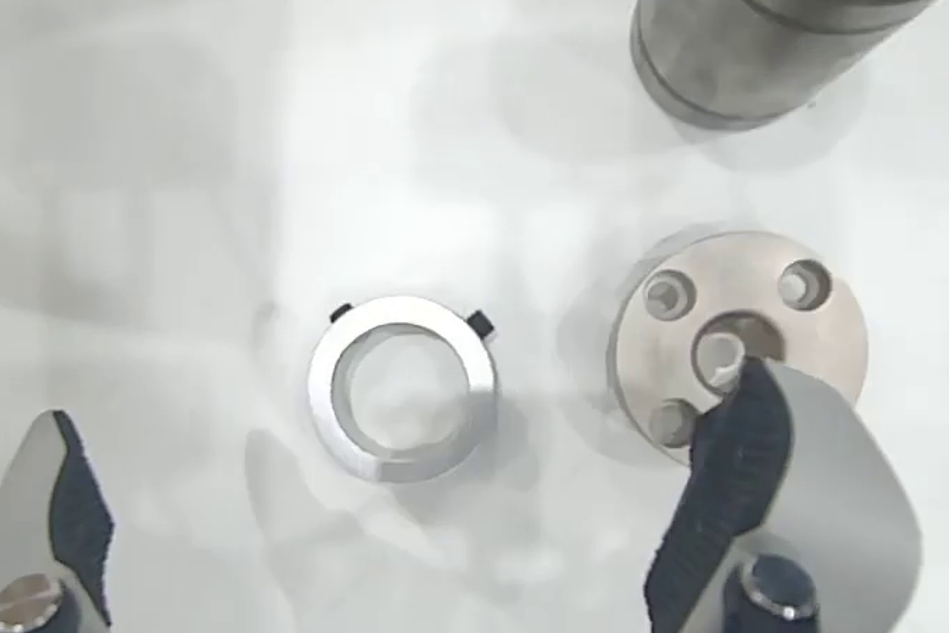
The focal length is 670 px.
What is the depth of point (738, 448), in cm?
9.6
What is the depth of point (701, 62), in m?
0.14
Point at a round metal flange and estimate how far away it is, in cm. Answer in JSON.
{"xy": [731, 298], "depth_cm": 15.3}
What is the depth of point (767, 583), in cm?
7.4
